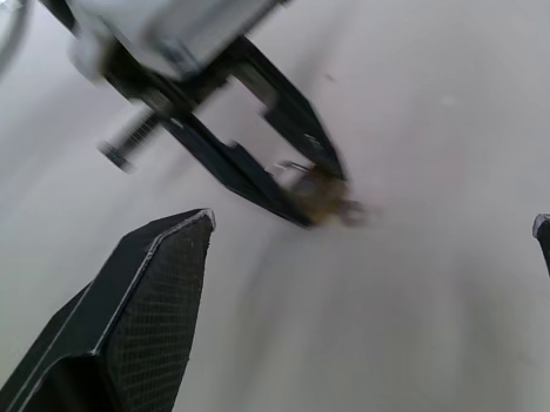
The scene depth at the padlock at (x=320, y=196) is 206 mm.
In this photo, of the surface at (x=350, y=213) and the surface at (x=109, y=282), the one closer to the camera is the surface at (x=109, y=282).
The surface at (x=170, y=286) appears at a camera distance of 79 mm.
Between the surface at (x=221, y=12) and the surface at (x=170, y=399), the one more in the foreground is the surface at (x=170, y=399).
Along the camera's viewing axis, the surface at (x=132, y=22) is 120 mm out.
The segment joining the surface at (x=339, y=258) and the padlock at (x=320, y=196) has a length of 31 mm.
The z-distance from the camera to the surface at (x=339, y=258) is 190 mm.
Straight-line distance, the surface at (x=170, y=286) to the surface at (x=109, y=282): 12 mm.
